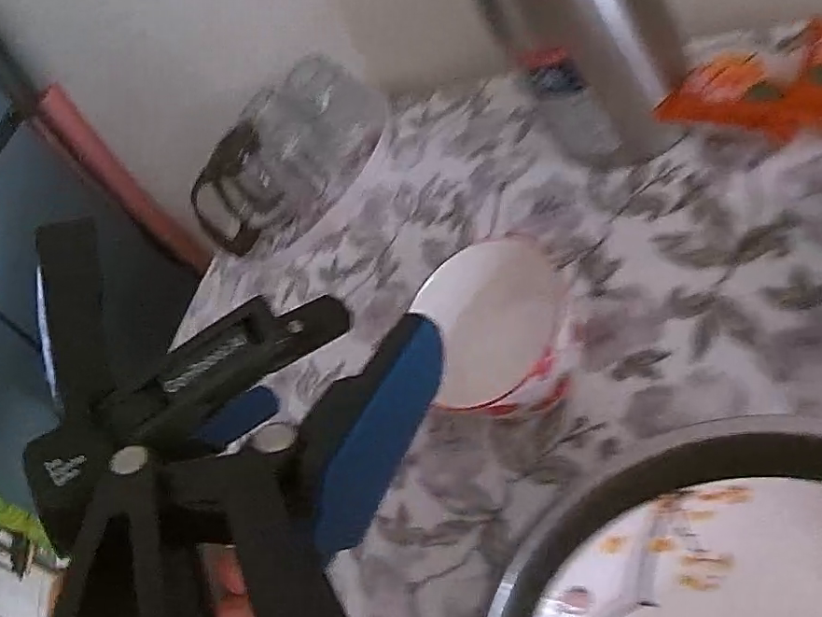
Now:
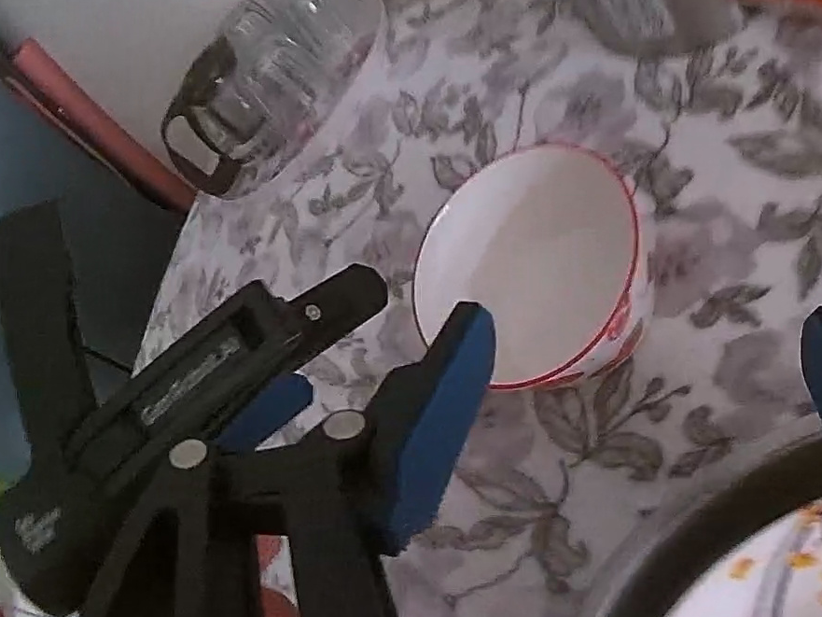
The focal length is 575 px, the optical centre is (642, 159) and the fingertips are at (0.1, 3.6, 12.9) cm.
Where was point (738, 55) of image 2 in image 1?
[669, 168]
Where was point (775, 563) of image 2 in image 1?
[639, 545]
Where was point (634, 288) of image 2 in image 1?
[559, 342]
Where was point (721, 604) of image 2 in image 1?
[599, 573]
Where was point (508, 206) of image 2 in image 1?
[479, 283]
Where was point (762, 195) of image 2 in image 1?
[672, 281]
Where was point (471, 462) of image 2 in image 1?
[438, 477]
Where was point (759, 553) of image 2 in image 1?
[625, 535]
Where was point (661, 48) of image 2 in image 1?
[609, 159]
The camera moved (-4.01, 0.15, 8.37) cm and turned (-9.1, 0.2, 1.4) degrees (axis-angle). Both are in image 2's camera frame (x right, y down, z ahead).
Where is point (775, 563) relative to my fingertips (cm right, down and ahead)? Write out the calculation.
Same point in image 1: (639, 545)
Lens distortion: significant, but it mostly cancels in the depth
Without the rotation = (639, 545) rotated by (9.1, -0.2, -1.4) degrees = (645, 424)
Parallax in y = 424 - 563 = -139 px
Pixels from centre = 424 - 159 = 265 px
Depth = (focal length * move down - pixels from centre * move ahead) / parallax = (575 * 0.15 - 265 * 8.37) / (-139) = (86.25 - 2218.05) / (-139) = -2131.8 / (-139) = 15.3 cm
Right of the camera ≈ 4.4 cm
Down from the camera ≈ 13.4 cm
From the fingertips = (right, down, depth) - fingertips = (4.4, 13.4, 15.3) - (0.1, 3.6, 12.9) = (4.3, 9.8, 2.4) cm
Would the fingertips close on that exact spot? no
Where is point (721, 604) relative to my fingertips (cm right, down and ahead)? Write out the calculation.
Same point in image 1: (599, 573)
Lens distortion: significant, but it mostly cancels in the depth
Without the rotation = (599, 573) rotated by (9.1, -0.2, -1.4) degrees = (609, 449)
Parallax in y = 449 - 604 = -155 px
Pixels from centre = 449 - 159 = 290 px
Depth = (focal length * move down - pixels from centre * move ahead) / parallax = (575 * 0.15 - 290 * 8.37) / (-155) = (86.25 - 2427.3) / (-155) = -2341.05 / (-155) = 15.1 cm
Right of the camera ≈ 2.7 cm
Down from the camera ≈ 15.1 cm
From the fingertips = (right, down, depth) - fingertips = (2.7, 15.1, 15.1) - (0.1, 3.6, 12.9) = (2.6, 11.5, 2.2) cm
Would the fingertips close on that exact spot? no
